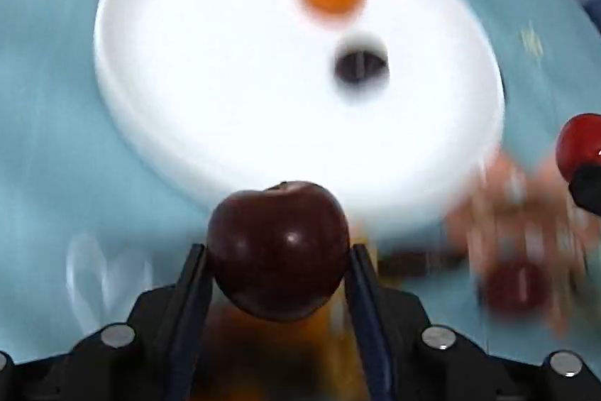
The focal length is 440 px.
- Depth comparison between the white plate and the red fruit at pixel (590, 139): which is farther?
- The white plate
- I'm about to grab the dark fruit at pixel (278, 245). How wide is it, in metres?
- 0.038m
